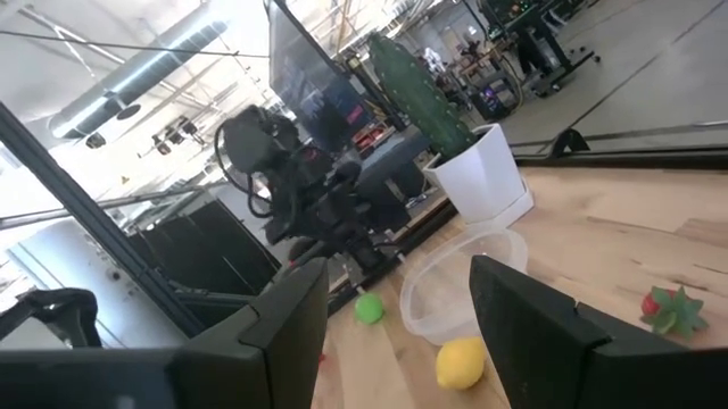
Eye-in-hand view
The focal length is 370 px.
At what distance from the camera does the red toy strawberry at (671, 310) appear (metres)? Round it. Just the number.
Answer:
0.26
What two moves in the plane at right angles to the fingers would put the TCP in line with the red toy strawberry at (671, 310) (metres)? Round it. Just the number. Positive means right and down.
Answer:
0.21, 0.11
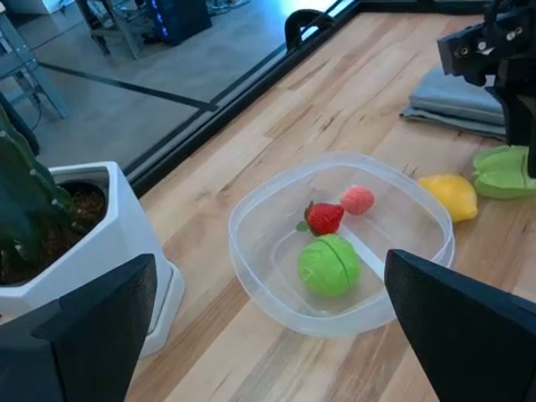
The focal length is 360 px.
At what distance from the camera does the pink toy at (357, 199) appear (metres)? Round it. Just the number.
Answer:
0.36
